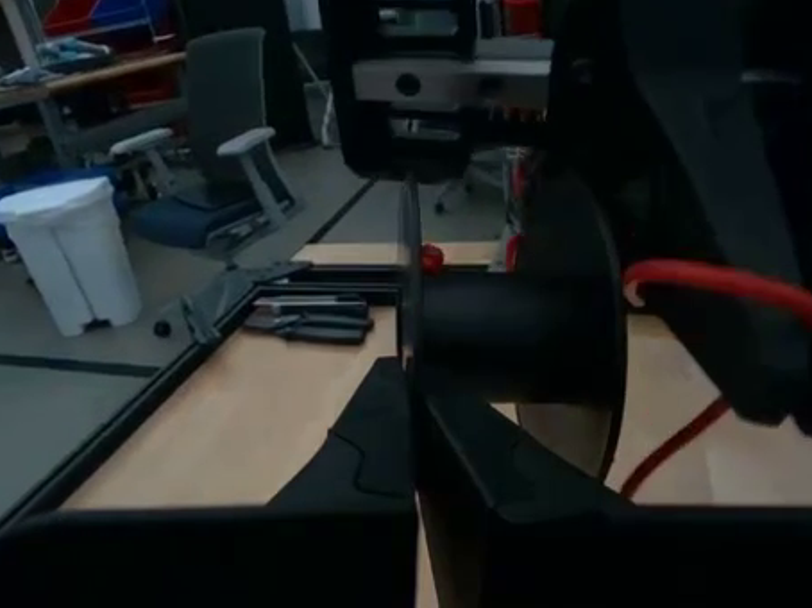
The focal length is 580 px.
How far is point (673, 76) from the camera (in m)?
0.097
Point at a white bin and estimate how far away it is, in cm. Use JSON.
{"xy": [59, 217], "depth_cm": 223.4}
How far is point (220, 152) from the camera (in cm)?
182.4
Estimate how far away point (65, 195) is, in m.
2.292
